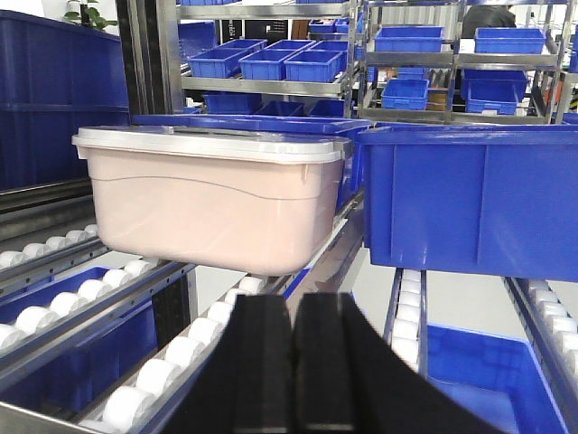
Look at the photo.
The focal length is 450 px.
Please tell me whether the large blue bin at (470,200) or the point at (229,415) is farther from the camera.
The large blue bin at (470,200), by depth.
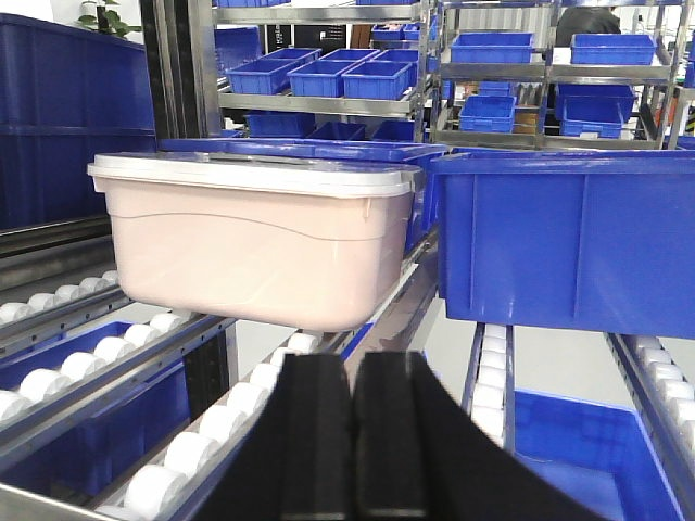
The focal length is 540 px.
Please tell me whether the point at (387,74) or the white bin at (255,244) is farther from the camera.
The point at (387,74), by depth.
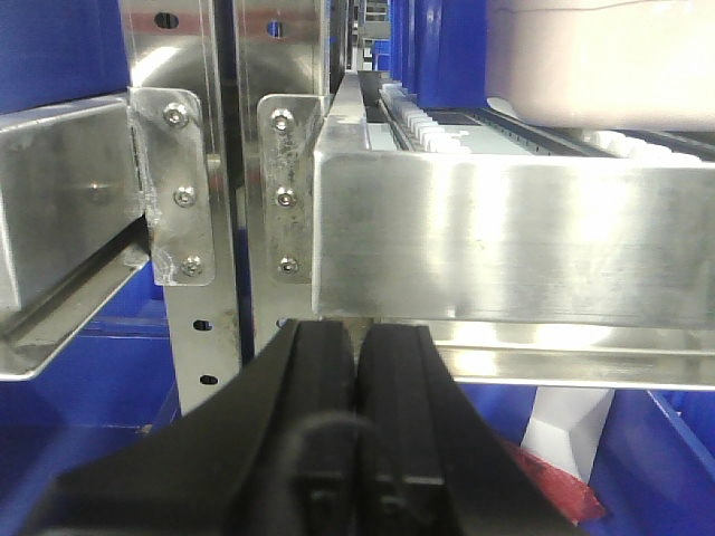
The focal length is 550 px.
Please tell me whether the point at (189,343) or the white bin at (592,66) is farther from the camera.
The white bin at (592,66), by depth.
